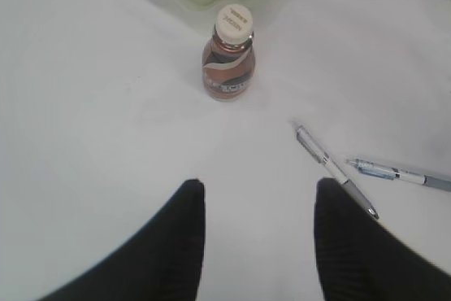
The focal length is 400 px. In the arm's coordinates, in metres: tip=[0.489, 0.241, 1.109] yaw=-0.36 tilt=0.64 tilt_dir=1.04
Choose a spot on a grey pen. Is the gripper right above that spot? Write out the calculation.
Grey pen: at (304, 136)
Where the gripper would land: (217, 207)
Error right in the picture ~ 0.101 m
Error up in the picture ~ 0.084 m
Picture right, in the arm's axes = (cos(yaw), sin(yaw)) = (cos(-0.36), sin(-0.36)) = (0.936, -0.352)
Picture up, in the arm's axes = (-sin(yaw), cos(yaw)) = (0.352, 0.936)
Move = error right * picture right + error up * picture up = 0.101 * (0.936, -0.352) + 0.084 * (0.352, 0.936) = (0.124, 0.043) m
Goal = tip + move = (0.489, 0.241) + (0.124, 0.043) = (0.613, 0.284) m
Distance to move = sqrt(0.124**2 + 0.043**2) = 0.131 m
Lined up (within 0.02 m)? 0.131 >= 0.02, so no
